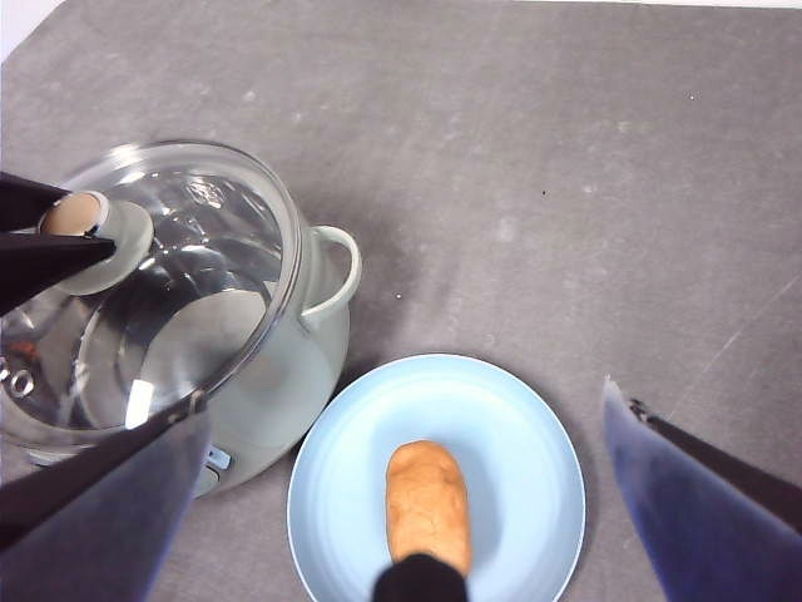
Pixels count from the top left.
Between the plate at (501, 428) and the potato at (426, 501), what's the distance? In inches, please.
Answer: roughly 3.7 inches
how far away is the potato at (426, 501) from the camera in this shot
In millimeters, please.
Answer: Estimated at 344 millimeters.
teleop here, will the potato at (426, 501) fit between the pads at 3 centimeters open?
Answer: No
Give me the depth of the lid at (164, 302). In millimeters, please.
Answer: Somewhere near 492 millimeters.
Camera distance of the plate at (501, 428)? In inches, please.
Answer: Close to 16.3 inches.
